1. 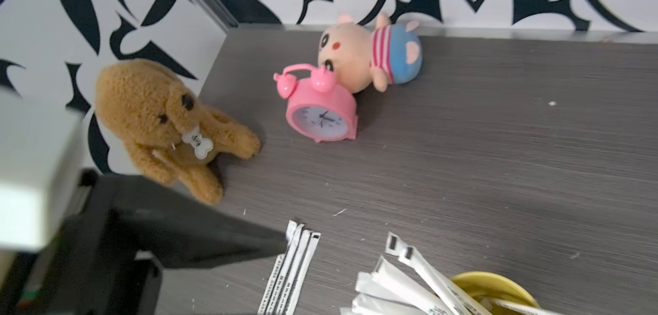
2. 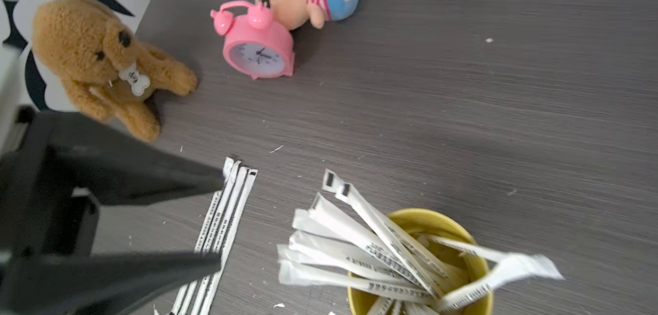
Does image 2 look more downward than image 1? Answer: Yes.
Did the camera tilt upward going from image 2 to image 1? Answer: Yes.
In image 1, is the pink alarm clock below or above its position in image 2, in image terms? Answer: Below.
